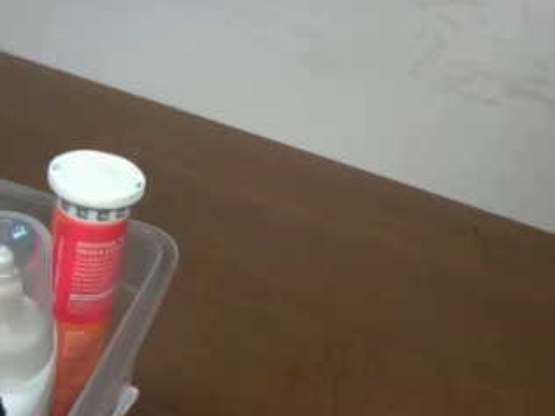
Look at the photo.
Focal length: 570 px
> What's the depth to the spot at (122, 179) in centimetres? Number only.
21.1
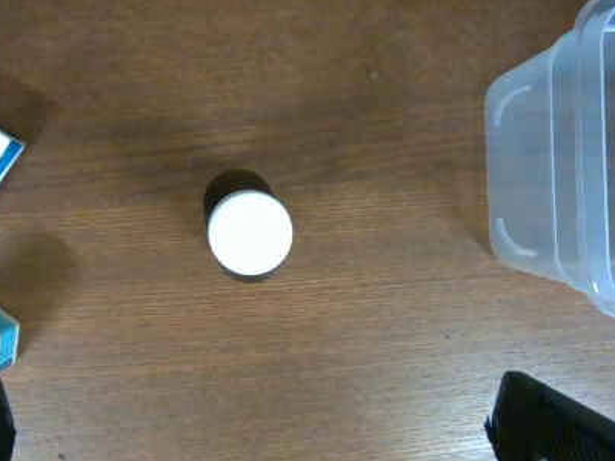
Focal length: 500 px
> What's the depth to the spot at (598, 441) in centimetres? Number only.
7.3
